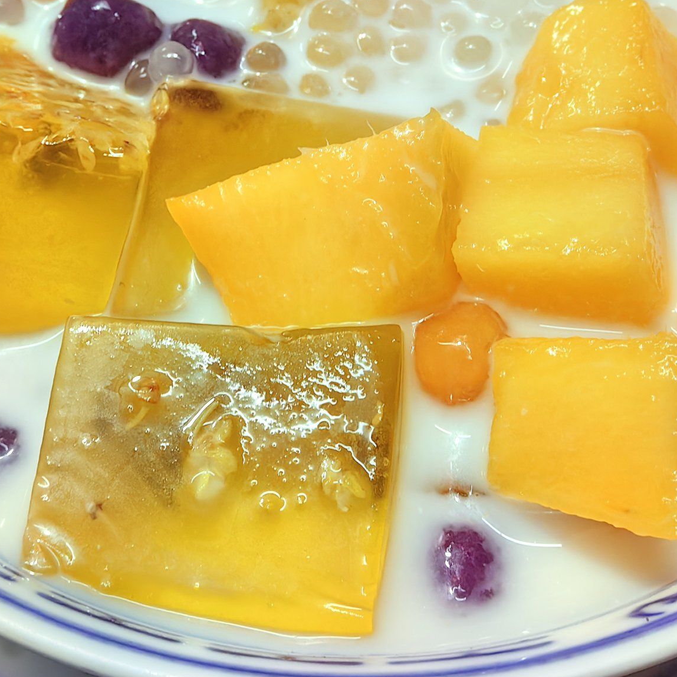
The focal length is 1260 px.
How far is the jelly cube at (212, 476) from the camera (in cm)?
12.2
